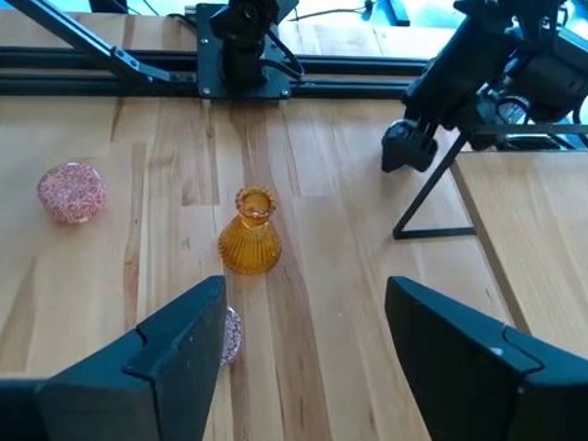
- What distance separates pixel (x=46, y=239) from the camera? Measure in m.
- 0.415 meters
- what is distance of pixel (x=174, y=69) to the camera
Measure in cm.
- 57.4 centimeters
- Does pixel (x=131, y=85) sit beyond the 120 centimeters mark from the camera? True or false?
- False
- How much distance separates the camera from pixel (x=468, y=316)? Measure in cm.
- 8.0 centimeters
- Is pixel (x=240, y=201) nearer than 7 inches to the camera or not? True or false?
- False
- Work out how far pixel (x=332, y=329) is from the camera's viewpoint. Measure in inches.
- 16.4 inches
